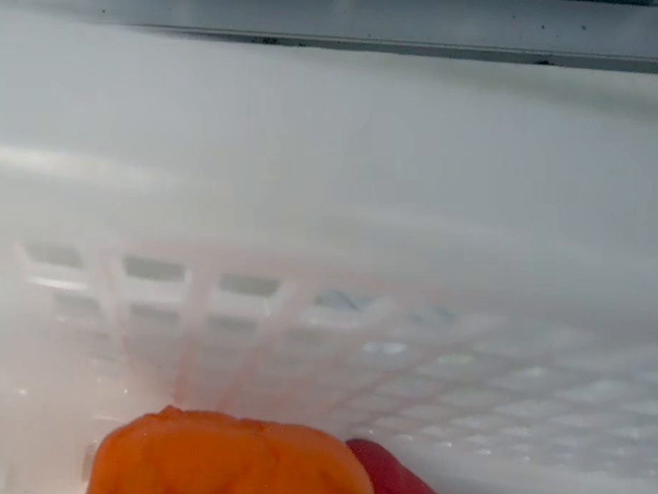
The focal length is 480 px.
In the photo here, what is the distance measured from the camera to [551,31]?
21.4 cm

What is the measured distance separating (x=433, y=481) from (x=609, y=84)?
0.152m

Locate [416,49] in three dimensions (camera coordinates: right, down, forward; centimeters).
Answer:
(2.9, -6.8, 19.8)

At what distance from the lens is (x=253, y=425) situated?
0.264 feet

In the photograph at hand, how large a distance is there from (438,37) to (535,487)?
0.146 metres

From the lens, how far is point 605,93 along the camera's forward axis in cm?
20.7

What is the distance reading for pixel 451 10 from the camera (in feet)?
0.668

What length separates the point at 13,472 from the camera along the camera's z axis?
3.67 inches

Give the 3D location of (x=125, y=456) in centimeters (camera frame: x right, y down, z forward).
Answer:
(-3.3, 3.2, 7.2)

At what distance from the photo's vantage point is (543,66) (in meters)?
0.208

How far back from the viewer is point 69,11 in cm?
15.5

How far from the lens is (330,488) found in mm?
77

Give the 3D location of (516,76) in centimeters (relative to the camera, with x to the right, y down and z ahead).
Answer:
(6.4, -5.7, 20.2)

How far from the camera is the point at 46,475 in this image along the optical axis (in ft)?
0.347
